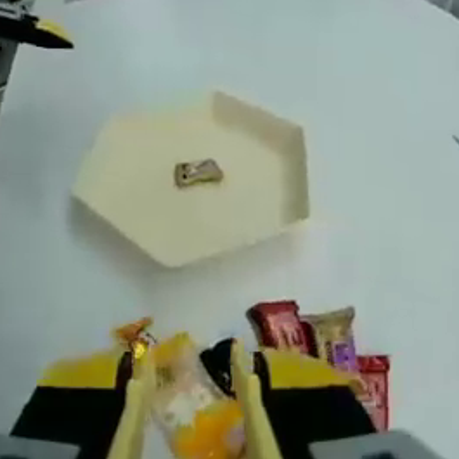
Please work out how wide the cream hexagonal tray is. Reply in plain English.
Roughly 20.4 cm.
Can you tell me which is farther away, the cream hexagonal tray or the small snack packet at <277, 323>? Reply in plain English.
The cream hexagonal tray lies farther out.
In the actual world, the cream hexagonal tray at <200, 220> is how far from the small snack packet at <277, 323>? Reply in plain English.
Approximately 11.1 cm.
